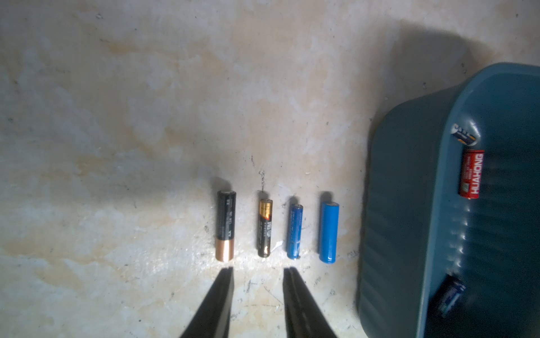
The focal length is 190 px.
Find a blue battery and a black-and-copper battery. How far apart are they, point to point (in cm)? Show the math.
Blue battery: at (297, 209), depth ~ 15.2 cm
Black-and-copper battery: at (225, 196), depth ~ 13.4 cm
Gap across the image ~ 5.5 cm
Depth gap = 15.2 - 13.4 = 1.8 cm
Distance = sqrt(gap across the image**2 + depth gap**2) = sqrt(5.5**2 + 1.8**2) = 5.8 cm
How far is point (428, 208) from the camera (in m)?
0.113
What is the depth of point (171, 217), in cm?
13.7
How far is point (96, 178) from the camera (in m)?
0.123
